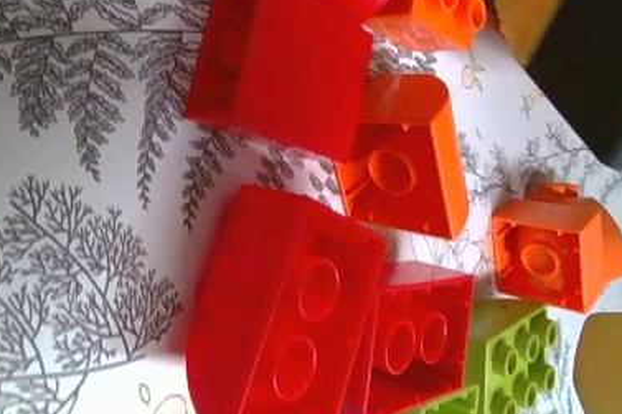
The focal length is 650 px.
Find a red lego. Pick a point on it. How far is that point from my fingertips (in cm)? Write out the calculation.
Where the fingertips would meet: at (258, 346), depth ~ 9.4 cm
Red lego: at (294, 268), depth ~ 13.0 cm
Ahead = object depth - fingertip depth = 13.0 - 9.4 = 3.6 cm
Right of the fingertips ~ 0.8 cm
Down from the fingertips ~ -0.3 cm
Straight-line distance = sqrt(ahead**2 + right**2 + down**2) = sqrt(3.6**2 + 0.8**2 + (-0.3)**2) = 3.7 cm
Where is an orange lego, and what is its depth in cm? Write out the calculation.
Position in the image: (403, 175)
Edge pixels: (402, 75), (402, 228)
Size in pixels = 228 - 75 = 153 px
True size ~ 4.0 cm
Depth = focal length * true size / size in pixels = 650 * 4.0 / 153 = 17.0 cm
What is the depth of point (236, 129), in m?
0.132
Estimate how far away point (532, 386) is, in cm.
21.2
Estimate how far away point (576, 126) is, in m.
0.165
